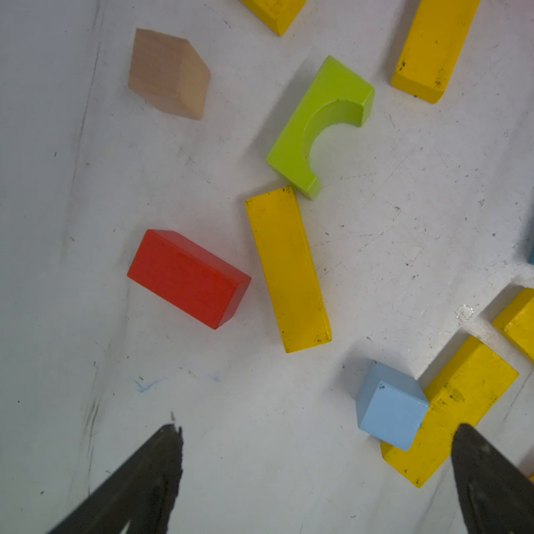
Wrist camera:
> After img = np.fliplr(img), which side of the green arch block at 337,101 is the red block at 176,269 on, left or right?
right
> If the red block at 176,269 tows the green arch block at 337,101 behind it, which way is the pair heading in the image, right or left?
left
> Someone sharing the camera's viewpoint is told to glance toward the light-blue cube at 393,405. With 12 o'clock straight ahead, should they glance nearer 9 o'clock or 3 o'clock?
3 o'clock
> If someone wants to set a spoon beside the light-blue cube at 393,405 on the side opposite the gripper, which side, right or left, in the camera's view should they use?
right
